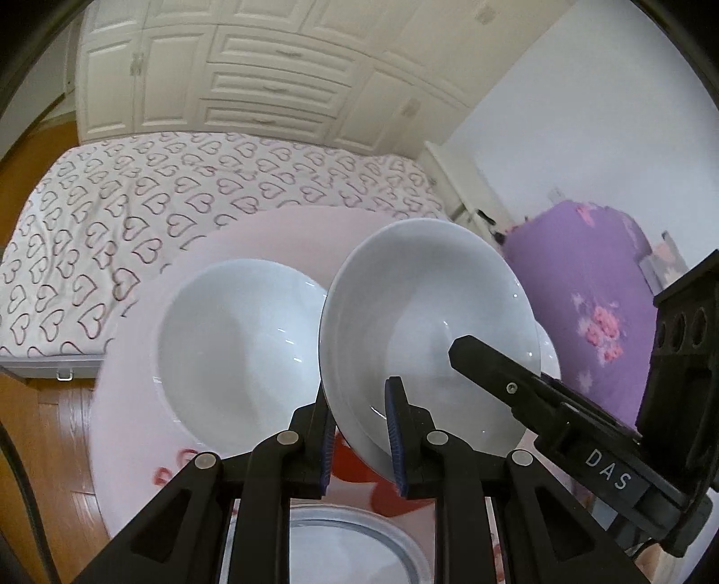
Can you measure point (242, 290) to the round pink tabletop at pixel (134, 426) (centimeters)?

16.7 cm

Determine whether the blurred rimmed dish at pixel (346, 539) is located at a distance greater than 9.1 cm from the camera.

Yes

Estimate the true distance between point (454, 468) and the blurred rimmed dish at pixel (346, 539). (in centimeters)

22.3 cm

Is it point (328, 124) or the round pink tabletop at pixel (134, 426) that's closer to the camera?

The round pink tabletop at pixel (134, 426)

What's the spatial distance between point (514, 316) and point (328, 124) (centimeters)?

164.3 cm

